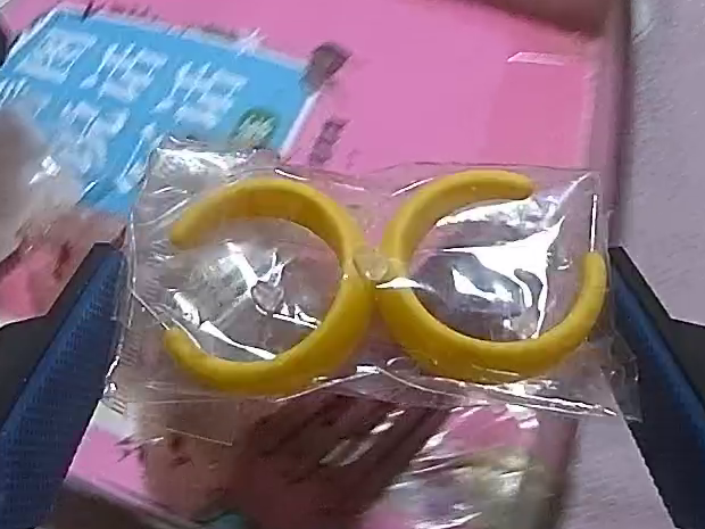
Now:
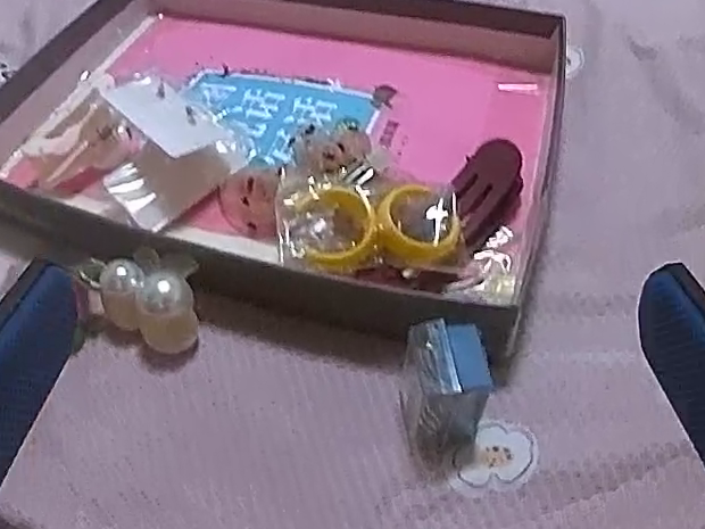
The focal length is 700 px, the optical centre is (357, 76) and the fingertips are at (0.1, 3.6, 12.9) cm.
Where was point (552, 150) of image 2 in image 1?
[611, 196]
